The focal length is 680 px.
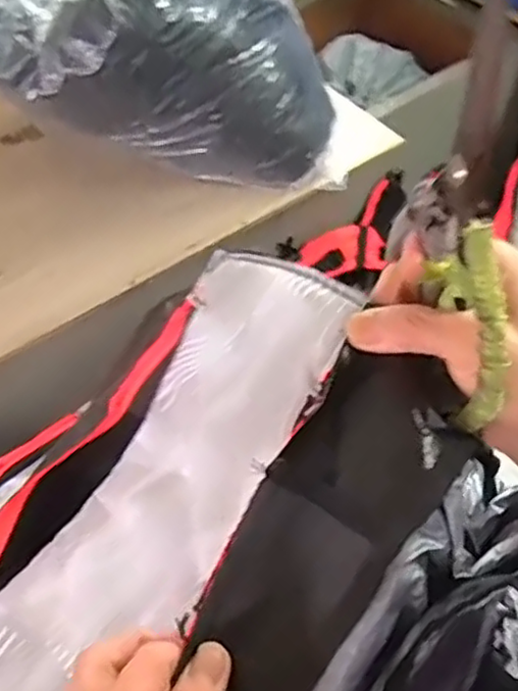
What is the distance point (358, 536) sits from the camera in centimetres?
28.1

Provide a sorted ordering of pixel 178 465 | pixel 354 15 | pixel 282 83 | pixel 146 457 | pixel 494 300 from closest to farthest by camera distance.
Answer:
pixel 494 300 → pixel 178 465 → pixel 146 457 → pixel 282 83 → pixel 354 15

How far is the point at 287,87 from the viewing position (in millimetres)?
859

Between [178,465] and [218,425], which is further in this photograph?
[178,465]

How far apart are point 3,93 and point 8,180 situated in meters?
0.186

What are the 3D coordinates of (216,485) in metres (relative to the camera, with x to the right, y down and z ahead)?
(-0.026, 0.089, 0.430)

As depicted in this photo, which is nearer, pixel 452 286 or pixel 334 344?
pixel 452 286

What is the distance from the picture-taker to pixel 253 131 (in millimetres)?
856

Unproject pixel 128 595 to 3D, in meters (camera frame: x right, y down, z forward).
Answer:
(-0.093, 0.180, 0.487)

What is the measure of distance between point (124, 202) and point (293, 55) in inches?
11.41

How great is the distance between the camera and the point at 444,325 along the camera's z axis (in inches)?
11.42

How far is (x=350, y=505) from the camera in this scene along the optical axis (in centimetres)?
28.8

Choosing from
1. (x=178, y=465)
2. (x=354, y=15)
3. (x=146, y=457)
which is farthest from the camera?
(x=354, y=15)

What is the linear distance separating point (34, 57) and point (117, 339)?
328 millimetres

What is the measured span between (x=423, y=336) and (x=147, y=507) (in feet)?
1.000

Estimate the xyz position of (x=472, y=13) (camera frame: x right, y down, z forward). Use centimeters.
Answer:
(36.4, -56.0, 116.6)

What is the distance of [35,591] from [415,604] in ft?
1.159

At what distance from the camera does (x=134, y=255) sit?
2.910 feet

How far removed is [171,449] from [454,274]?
0.993ft

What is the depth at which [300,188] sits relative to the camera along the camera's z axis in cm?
92.0

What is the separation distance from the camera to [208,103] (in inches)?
32.76

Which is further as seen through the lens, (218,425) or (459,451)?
(218,425)

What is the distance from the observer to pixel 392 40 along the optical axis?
51.57 inches
